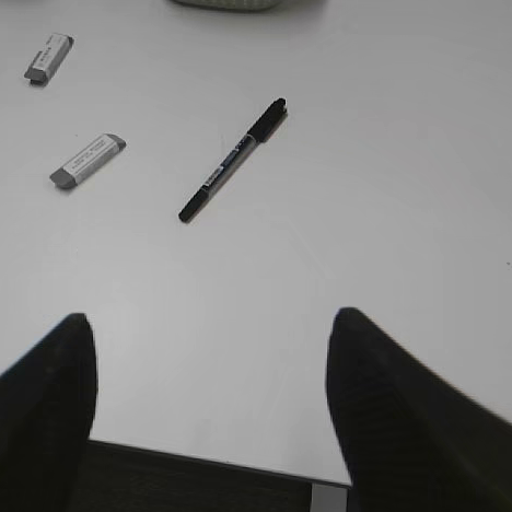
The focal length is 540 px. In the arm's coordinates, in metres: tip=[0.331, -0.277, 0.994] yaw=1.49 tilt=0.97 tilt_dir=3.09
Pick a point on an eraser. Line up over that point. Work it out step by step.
Eraser: pixel (88, 160)
Where the gripper would land: (226, 482)
Error right in the picture ≈ -0.098 m
Error up in the picture ≈ 0.225 m
Picture right, in the arm's axes = (cos(yaw), sin(yaw)) = (cos(1.49), sin(1.49)) = (0.081, 0.997)
Picture up, in the arm's axes = (-sin(yaw), cos(yaw)) = (-0.997, 0.081)
Move = error right × picture right + error up × picture up = -0.098 × (0.081, 0.997) + 0.225 × (-0.997, 0.081) = (-0.232, -0.079) m
Goal = tip + move = (0.331, -0.277) + (-0.232, -0.079) = (0.099, -0.356) m
Distance to move = √((-0.232)² + (-0.079)²) = 0.245 m
Lined up already (within 0.02 m)? 0.245 ≥ 0.02, so no
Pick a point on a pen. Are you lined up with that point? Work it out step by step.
Pen: pixel (234, 160)
Where the gripper would land: (226, 482)
Error right in the picture ≈ 0.013 m
Error up in the picture ≈ 0.224 m
Picture right, in the arm's axes = (cos(yaw), sin(yaw)) = (cos(1.49), sin(1.49)) = (0.081, 0.997)
Picture up, in the arm's axes = (-sin(yaw), cos(yaw)) = (-0.997, 0.081)
Move = error right × picture right + error up × picture up = 0.013 × (0.081, 0.997) + 0.224 × (-0.997, 0.081) = (-0.222, 0.031) m
Goal = tip + move = (0.331, -0.277) + (-0.222, 0.031) = (0.109, -0.246) m
Distance to move = √((-0.222)² + 0.031²) = 0.224 m
Lined up (within 0.02 m)? 0.224 ≥ 0.02, so no
